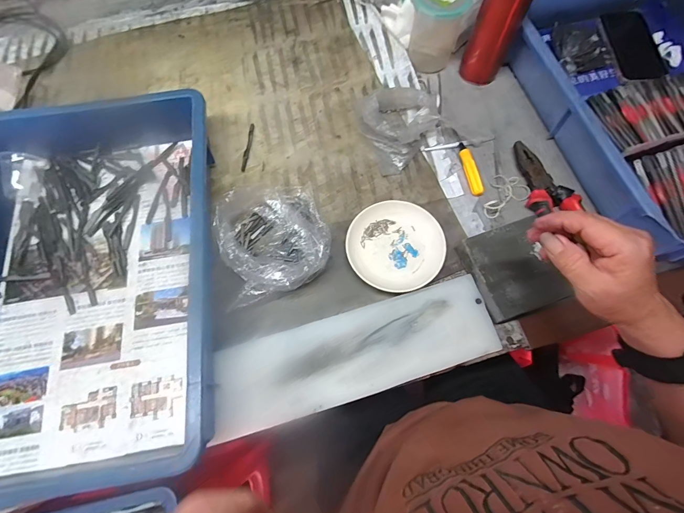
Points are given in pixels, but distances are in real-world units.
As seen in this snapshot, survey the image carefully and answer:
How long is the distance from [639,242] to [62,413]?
55.9 cm

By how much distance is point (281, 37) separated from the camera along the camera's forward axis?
59.5 cm

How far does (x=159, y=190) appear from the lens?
479 mm

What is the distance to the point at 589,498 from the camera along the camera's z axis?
0.710ft

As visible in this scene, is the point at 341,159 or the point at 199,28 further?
the point at 199,28

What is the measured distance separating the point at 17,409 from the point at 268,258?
12.30 inches

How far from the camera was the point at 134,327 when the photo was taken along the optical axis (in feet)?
1.350

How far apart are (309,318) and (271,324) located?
0.045m

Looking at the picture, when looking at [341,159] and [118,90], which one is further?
[118,90]

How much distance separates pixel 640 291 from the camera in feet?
0.870

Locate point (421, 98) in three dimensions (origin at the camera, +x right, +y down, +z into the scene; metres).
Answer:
(0.115, -0.227, 0.512)

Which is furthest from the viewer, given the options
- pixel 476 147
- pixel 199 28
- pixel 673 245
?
pixel 199 28

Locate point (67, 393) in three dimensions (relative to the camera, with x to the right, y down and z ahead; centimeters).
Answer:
(-29.9, 14.9, 38.6)

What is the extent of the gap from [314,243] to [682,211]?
43.6 centimetres

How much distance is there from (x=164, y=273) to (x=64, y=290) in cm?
12.0

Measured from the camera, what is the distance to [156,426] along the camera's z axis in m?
0.371

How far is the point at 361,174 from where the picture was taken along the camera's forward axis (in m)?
0.499

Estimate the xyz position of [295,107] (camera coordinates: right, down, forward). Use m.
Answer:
(-0.071, -0.228, 0.542)

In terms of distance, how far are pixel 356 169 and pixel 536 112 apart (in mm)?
286

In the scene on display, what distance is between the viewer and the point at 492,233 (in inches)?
17.03

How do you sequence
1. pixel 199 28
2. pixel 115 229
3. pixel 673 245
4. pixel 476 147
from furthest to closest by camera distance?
pixel 199 28, pixel 476 147, pixel 115 229, pixel 673 245

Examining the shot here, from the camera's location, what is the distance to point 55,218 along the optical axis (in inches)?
18.23

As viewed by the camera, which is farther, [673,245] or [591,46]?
[591,46]
